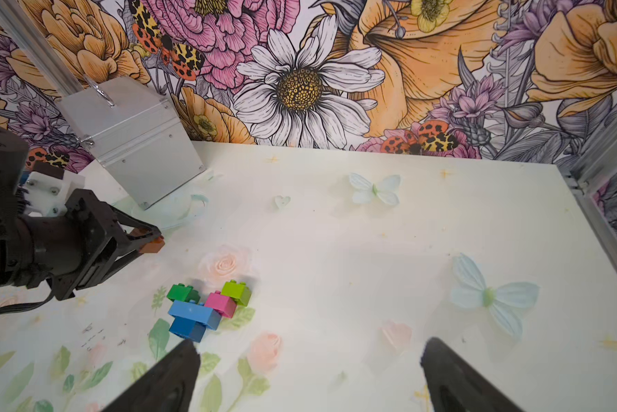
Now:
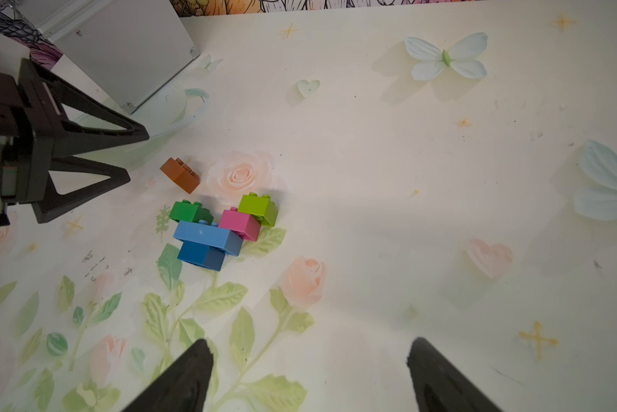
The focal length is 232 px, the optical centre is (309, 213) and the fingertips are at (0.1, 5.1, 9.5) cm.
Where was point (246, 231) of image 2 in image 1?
[224, 310]
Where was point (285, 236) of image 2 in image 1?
[254, 314]
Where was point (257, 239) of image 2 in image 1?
[232, 317]
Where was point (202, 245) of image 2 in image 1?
[190, 320]
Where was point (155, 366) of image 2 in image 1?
out of view
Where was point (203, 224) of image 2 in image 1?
[192, 303]
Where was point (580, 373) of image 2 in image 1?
out of view
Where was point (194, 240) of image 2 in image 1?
[184, 316]
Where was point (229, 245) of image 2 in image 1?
[211, 321]
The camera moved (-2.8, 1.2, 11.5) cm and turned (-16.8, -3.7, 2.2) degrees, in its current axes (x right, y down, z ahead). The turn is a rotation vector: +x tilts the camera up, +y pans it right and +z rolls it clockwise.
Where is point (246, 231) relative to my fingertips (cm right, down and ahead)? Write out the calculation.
Match in image 1: (224, 310)
Lens distortion: small
Without the rotation = (224, 310) rotated by (16.8, 3.7, -2.2) degrees = (248, 238)
Parallax in y = 238 - 231 = 7 px, too small to triangulate
Estimated depth ≈ 24.3 cm
Right of the camera = (x - centre x) × depth / focal length = (246 - 309) × 24.3 / 232 = -6.6 cm
Down from the camera = (y - centre y) × depth / focal length = (231 - 213) × 24.3 / 232 = 1.9 cm
From the fingertips = (right, down, depth) - fingertips = (-6.6, 1.9, 24.3) - (0.1, 5.1, 9.5) = (-6.7, -3.2, 14.8) cm
Would closing now pinch that exact spot? no
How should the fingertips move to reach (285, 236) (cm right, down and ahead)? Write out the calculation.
Match in image 1: (254, 314)
Lens distortion: small
Without the rotation = (254, 314) rotated by (16.8, 3.7, -2.2) degrees = (276, 241)
Parallax in x = 276 - 285 = -9 px, too small to triangulate
Estimated depth ≈ 26.3 cm
Right of the camera ≈ -2.8 cm
Down from the camera ≈ 2.4 cm
From the fingertips = (right, down, depth) - fingertips = (-2.8, 2.4, 26.3) - (0.1, 5.1, 9.5) = (-2.9, -2.7, 16.8) cm
Would closing now pinch that exact spot? no
